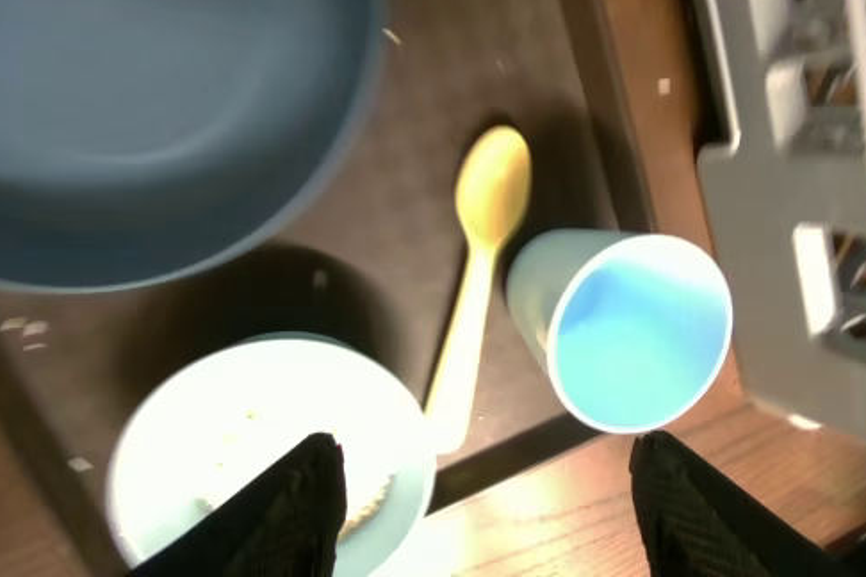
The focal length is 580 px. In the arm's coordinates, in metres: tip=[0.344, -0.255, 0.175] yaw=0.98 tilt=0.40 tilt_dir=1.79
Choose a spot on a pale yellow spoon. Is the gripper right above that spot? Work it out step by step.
Pale yellow spoon: pixel (492, 187)
Going straight down, the gripper lands at: (369, 266)
Offset right in the picture: about 0.055 m
Offset up in the picture: about 0.037 m
Picture right, in the arm's axes = (cos(yaw), sin(yaw)) = (cos(0.98), sin(0.98)) = (0.557, 0.830)
Picture up, in the arm's axes = (-sin(yaw), cos(yaw)) = (-0.830, 0.557)
Move = offset right * picture right + offset up * picture up = 0.055 * (0.557, 0.830) + 0.037 * (-0.830, 0.557) = (0.000, 0.066) m
Goal = tip + move = (0.344, -0.255) + (0.000, 0.066) = (0.344, -0.189) m
Length of the move = sqrt(0.000^2 + 0.066^2) = 0.066 m
Lined up (within 0.02 m)? 0.066 >= 0.02, so no
